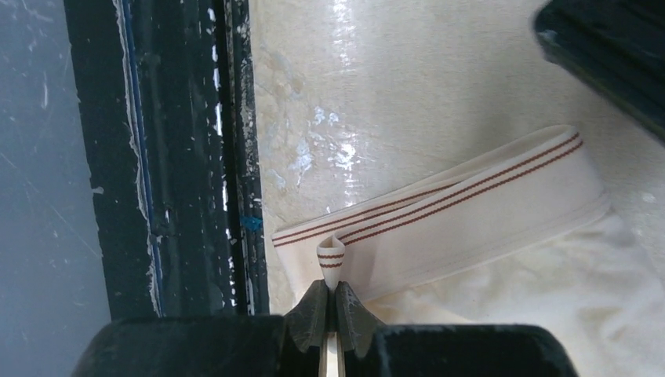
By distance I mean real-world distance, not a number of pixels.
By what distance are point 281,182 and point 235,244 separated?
0.176ft

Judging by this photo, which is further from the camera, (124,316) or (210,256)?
(124,316)

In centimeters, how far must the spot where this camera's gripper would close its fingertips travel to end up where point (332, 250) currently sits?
1.3

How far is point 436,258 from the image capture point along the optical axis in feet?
0.55

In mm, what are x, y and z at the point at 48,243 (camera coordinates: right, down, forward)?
(-229, 40, 266)

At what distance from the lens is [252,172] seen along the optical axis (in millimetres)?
202

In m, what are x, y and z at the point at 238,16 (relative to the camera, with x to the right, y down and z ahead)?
(-0.055, -0.097, 0.185)

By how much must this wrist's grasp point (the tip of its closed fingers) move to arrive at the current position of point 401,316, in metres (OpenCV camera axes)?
(0.035, 0.029, 0.032)

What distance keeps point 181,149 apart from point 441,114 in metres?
0.15

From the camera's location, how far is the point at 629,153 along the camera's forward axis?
139 millimetres

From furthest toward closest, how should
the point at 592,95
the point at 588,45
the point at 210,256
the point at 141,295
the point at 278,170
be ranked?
1. the point at 141,295
2. the point at 210,256
3. the point at 278,170
4. the point at 592,95
5. the point at 588,45

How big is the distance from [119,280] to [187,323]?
0.26 metres

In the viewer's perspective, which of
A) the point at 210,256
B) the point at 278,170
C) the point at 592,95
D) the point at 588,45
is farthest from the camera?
the point at 210,256

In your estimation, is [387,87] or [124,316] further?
[124,316]

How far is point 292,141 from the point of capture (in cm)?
18.9

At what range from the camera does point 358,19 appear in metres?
0.16

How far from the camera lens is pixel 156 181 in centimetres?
21.9

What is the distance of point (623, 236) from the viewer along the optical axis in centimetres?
14.5

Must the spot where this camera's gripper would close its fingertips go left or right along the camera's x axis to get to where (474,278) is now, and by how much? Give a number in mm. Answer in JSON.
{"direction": "right", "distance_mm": 69}

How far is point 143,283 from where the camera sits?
0.784 ft

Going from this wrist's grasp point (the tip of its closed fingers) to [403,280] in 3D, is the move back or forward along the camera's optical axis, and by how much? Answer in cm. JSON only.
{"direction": "forward", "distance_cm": 2.8}

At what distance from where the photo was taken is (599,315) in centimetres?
15.4

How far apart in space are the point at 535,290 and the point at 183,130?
0.21 metres

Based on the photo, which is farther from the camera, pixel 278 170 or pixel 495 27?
pixel 278 170

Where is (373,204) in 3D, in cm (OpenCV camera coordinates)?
(1.8, 0.6, 17.6)

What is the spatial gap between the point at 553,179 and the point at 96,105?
0.27 meters

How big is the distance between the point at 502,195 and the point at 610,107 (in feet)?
0.18
